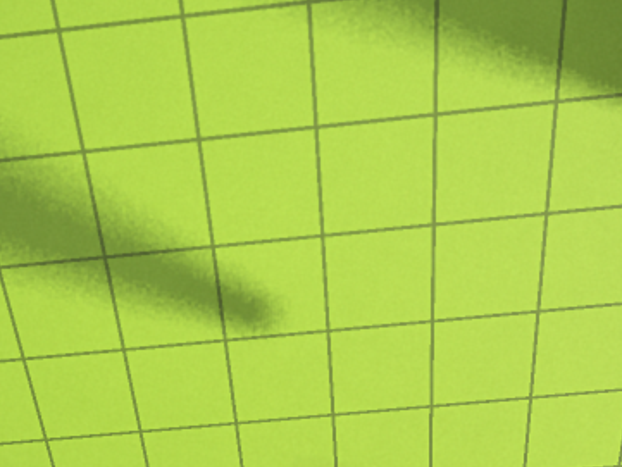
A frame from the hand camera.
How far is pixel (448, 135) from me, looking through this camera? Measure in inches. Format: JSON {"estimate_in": 5.5}
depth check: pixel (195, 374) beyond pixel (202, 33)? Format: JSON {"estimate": true}
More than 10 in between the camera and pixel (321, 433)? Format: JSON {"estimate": false}
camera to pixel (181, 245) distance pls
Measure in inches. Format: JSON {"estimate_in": 5.7}
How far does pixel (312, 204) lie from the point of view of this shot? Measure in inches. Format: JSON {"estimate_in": 5.6}
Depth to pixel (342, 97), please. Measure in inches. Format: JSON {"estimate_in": 5.3}
